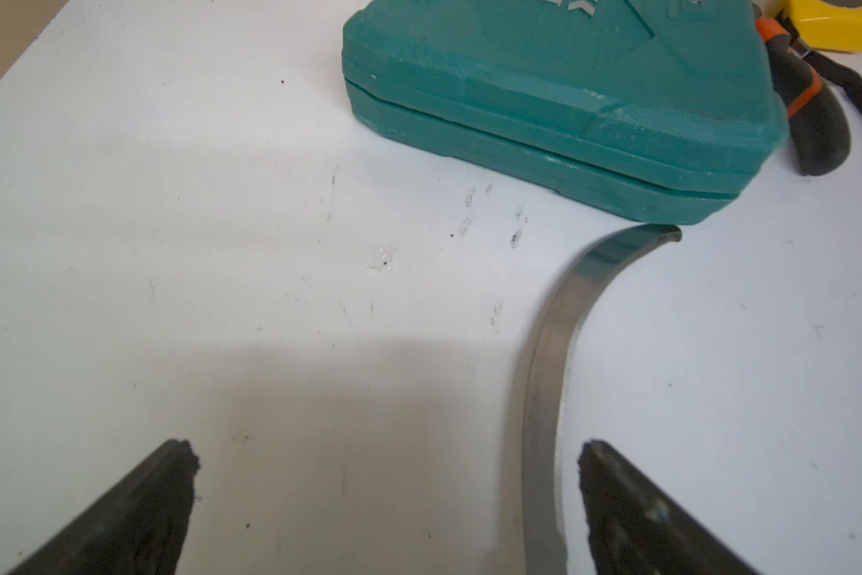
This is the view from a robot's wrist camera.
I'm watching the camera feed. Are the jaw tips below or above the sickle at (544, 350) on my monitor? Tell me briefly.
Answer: The jaw tips appear below the sickle at (544, 350) in the 2D image.
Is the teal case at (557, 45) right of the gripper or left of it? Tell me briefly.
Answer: The teal case at (557, 45) lies to the gripper's right.
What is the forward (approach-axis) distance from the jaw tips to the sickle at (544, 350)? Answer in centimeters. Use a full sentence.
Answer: The forward distance from the fingertips along the tool axis to the sickle at (544, 350) is 6.1 centimeters.
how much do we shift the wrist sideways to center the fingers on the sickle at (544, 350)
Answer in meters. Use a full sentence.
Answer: To line the gripper up with the sickle at (544, 350), it needs to move 0.064 meters to the right.
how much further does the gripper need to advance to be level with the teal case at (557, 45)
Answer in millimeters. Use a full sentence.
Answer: The fingertips would draw even with the teal case at (557, 45) after a forward move of 131 millimeters.
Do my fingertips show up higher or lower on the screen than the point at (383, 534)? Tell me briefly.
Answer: The fingertips are higher in the picture.
